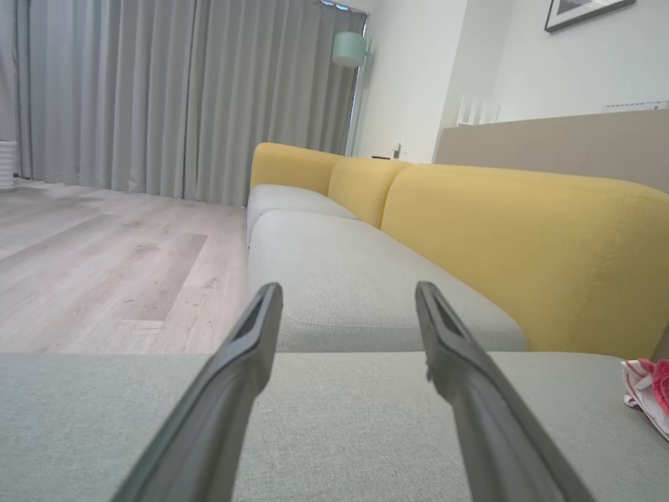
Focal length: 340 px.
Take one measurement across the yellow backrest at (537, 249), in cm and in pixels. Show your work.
True size ≈ 42.0 cm
Endpoints: (528, 340), (545, 173)
Apparent size = √((545 - 528)² + (340 - 173)²) = 168 px
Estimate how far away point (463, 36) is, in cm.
172.5
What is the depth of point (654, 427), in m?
0.37
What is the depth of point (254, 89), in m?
3.21
